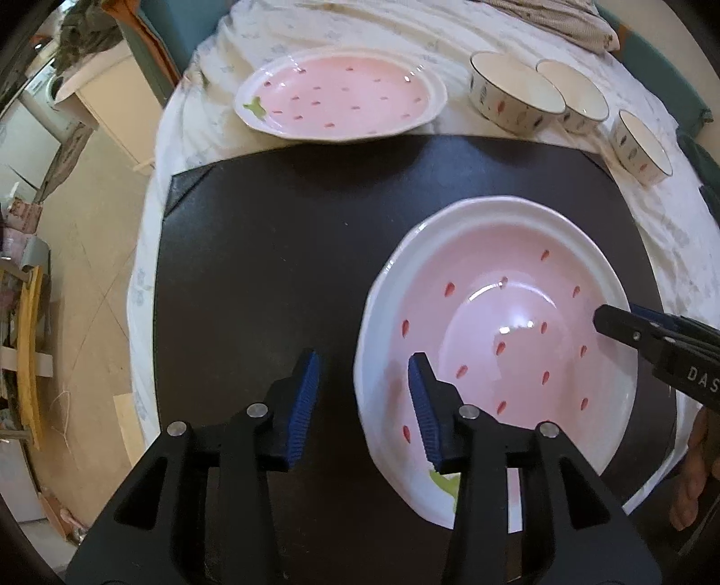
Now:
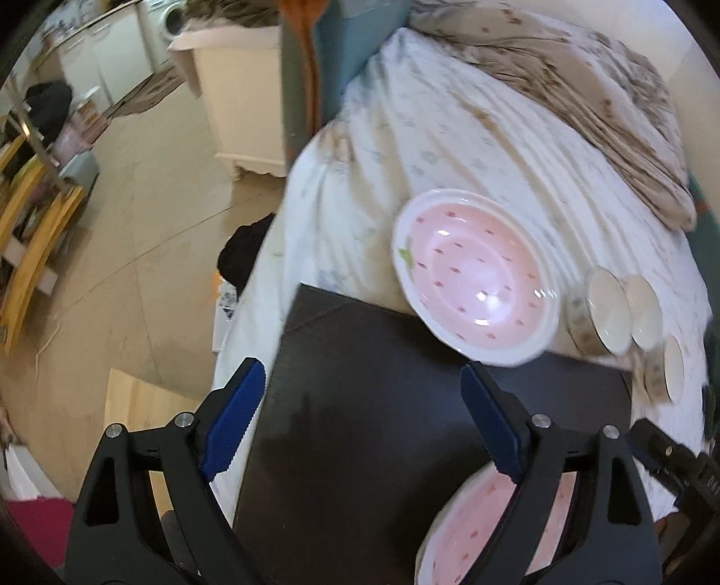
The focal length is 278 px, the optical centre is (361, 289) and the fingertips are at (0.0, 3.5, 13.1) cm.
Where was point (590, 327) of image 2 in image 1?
[497, 92]
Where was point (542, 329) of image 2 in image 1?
[432, 106]
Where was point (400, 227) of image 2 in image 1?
[242, 92]
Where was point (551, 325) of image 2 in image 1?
[443, 102]
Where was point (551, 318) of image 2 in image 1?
[440, 99]
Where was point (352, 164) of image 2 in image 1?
[206, 83]
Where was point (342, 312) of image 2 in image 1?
[210, 176]
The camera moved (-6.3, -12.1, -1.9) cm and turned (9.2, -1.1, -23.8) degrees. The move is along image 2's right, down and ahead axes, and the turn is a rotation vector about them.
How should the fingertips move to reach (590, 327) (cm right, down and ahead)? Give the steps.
In image 1: (497, 92)
Lens distortion: too large to triangulate
Depth ≈ 21.8 cm
Right of the camera ≈ 24.2 cm
Down from the camera ≈ 4.0 cm
Offset = (right, down, depth) − fingertips = (24.2, 4.0, 21.8) − (0.0, 3.5, 13.1) = (24.2, 0.5, 8.7) cm
Is that point where the fingertips would close? no
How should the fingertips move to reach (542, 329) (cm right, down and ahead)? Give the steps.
In image 1: (432, 106)
Lens distortion: too large to triangulate
Depth ≈ 23.7 cm
Right of the camera ≈ 18.4 cm
Down from the camera ≈ 4.0 cm
Offset = (right, down, depth) − fingertips = (18.4, 4.0, 23.7) − (0.0, 3.5, 13.1) = (18.4, 0.5, 10.6) cm
Is that point where the fingertips would close? no
